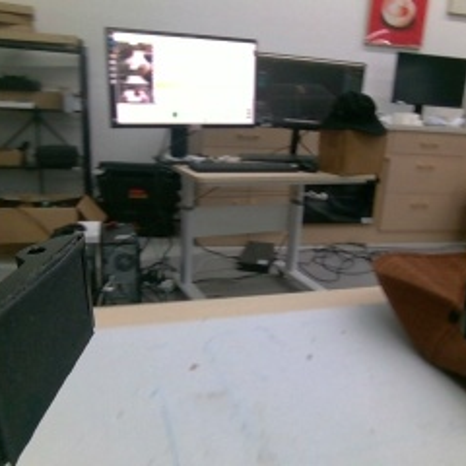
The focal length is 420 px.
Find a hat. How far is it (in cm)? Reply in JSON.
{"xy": [350, 115], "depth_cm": 170.1}
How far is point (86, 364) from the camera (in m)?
0.375
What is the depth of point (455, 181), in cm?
317.2
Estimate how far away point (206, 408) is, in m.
0.327
